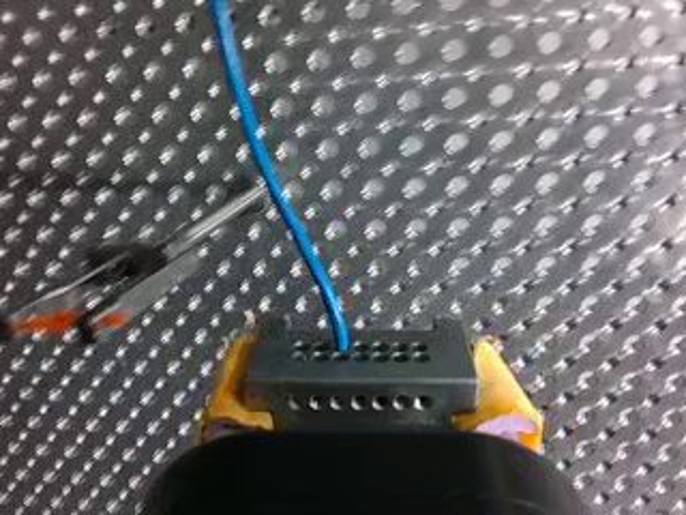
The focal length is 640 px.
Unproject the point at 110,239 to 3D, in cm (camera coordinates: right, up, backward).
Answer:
(-12.3, 1.0, -34.5)

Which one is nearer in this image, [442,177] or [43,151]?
[442,177]

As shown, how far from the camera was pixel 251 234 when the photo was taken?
327mm

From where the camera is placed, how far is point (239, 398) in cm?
11.8

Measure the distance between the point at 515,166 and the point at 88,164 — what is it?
0.211 m

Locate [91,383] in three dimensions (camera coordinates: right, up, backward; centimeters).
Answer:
(-14.7, -7.3, -37.9)

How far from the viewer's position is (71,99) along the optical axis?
323 millimetres

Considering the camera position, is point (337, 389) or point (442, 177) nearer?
point (337, 389)

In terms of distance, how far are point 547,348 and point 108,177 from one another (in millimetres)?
238

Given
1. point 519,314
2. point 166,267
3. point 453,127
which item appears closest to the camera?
point 166,267

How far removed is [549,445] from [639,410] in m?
0.048

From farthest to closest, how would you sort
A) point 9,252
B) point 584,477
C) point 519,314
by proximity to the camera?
point 9,252, point 584,477, point 519,314

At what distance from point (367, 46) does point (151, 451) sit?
0.264 m

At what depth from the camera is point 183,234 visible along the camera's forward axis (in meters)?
0.238

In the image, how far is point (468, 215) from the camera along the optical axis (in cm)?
30.3

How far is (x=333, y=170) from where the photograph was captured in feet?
1.012

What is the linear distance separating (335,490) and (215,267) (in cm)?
27.3

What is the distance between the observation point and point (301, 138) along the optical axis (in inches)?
12.07

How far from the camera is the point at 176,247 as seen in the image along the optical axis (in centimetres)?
22.6

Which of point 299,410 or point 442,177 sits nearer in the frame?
point 299,410

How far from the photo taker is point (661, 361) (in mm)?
307

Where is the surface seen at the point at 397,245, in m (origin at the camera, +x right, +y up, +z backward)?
(0.027, 0.006, -0.317)
